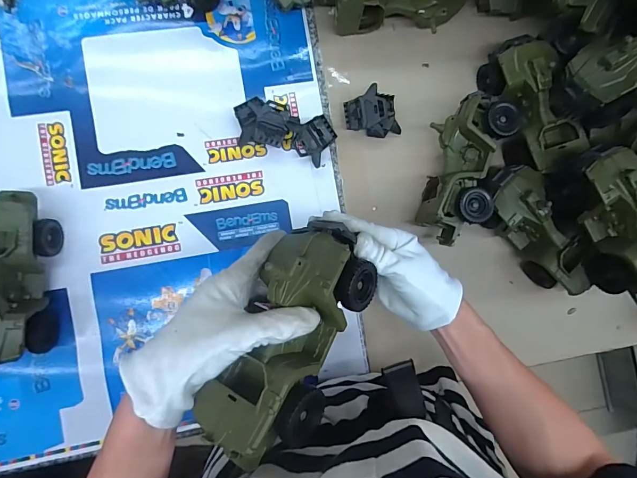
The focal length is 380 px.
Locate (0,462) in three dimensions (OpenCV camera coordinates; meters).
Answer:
(-0.381, 0.268, 0.476)

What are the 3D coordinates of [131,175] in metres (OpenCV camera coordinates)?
(-0.240, -0.081, 0.503)

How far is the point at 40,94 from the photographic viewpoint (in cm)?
49.7

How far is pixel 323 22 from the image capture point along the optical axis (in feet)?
1.74

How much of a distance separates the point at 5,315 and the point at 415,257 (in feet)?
1.43

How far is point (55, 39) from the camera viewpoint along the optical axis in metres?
0.50

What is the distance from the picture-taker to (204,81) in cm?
51.6

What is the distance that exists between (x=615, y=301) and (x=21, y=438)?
2.604 ft

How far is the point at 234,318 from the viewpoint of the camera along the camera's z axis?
28.9cm

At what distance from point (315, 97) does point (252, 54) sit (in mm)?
101

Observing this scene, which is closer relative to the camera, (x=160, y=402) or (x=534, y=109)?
(x=160, y=402)

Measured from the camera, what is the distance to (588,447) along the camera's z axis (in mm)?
300

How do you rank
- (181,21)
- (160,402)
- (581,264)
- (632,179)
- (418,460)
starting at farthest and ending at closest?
(181,21)
(581,264)
(632,179)
(160,402)
(418,460)

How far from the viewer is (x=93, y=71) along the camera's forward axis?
50.4cm

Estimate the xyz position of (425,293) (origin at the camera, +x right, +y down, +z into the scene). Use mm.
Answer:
(95, 48, 335)

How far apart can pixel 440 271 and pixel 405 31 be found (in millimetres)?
371

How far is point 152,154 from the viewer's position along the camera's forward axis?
0.51 meters

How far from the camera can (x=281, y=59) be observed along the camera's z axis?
0.52m

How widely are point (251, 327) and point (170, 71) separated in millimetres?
394

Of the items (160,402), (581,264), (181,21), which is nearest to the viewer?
(160,402)

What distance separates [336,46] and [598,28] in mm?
314

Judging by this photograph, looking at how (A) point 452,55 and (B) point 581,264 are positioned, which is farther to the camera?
(A) point 452,55
